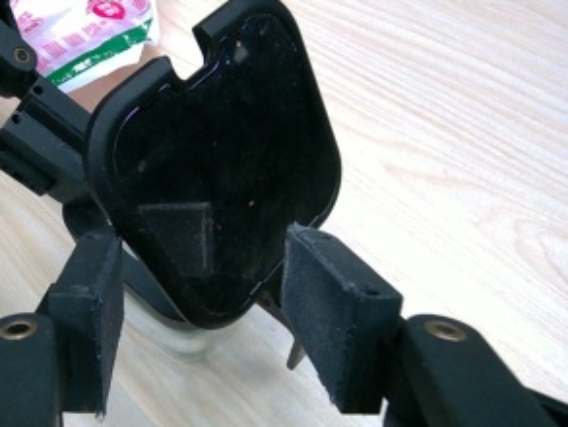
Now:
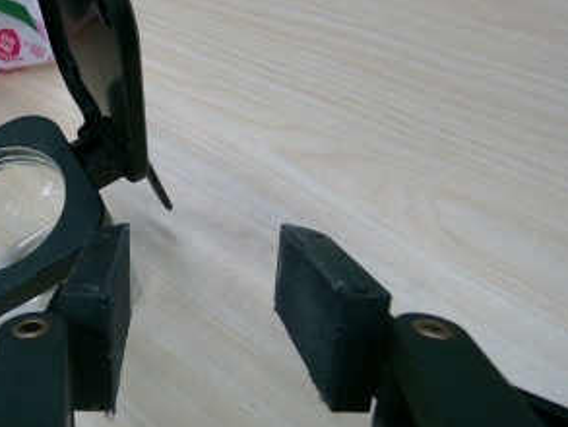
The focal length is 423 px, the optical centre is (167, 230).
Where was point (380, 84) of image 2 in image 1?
[488, 114]
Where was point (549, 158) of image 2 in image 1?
out of view
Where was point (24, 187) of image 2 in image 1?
hidden
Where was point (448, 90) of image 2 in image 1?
[557, 128]
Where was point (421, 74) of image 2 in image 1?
[529, 109]
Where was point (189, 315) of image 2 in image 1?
hidden
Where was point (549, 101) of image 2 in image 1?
out of view
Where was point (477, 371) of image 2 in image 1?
on the gripper
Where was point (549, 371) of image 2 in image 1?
out of view
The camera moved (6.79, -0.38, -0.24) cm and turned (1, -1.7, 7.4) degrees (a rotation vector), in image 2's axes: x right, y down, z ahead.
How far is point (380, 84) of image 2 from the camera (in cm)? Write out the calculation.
Match in image 1: (488, 114)
Lens distortion: small
Without the rotation = (488, 114) rotated by (-1, 1.7, -7.4) degrees = (489, 78)
Shift in x = 489 − 380 = 109 px
Pixels from centre = 489 − 167 = 322 px
Depth = (focal length × move right − pixels from centre × move ahead) / shift = (423 × 6.79 − 322 × (-0.24)) / 109 = (2872.17 − (-77.28)) / 109 = 2949.45 / 109 = 27.1 cm
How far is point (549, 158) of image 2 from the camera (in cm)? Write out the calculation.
Match in image 1: out of view, so can't triangulate
Depth by eye ≈ 23.2 cm
